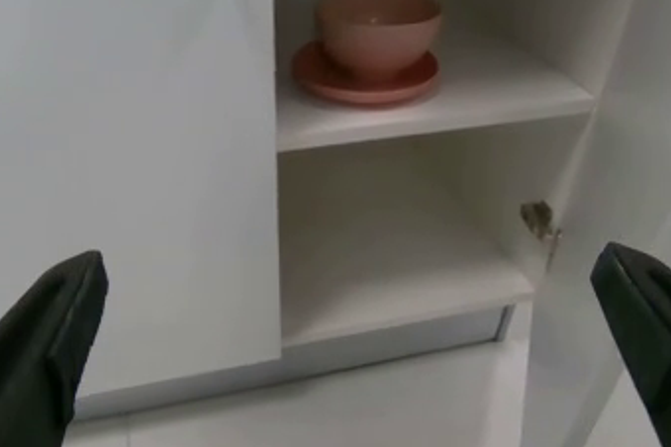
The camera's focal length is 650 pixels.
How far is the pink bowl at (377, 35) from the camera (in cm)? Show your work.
Actual size ≈ 12.3 cm
Edge pixels: (321, 35), (436, 35)
Apparent size = 436 - 321 = 115 px
Distance from the camera = focal length * actual size / apparent size = 650 * 12.3 / 115 = 69.5 cm
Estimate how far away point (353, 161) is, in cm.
106.9
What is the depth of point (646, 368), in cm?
10.8
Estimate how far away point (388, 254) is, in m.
0.931
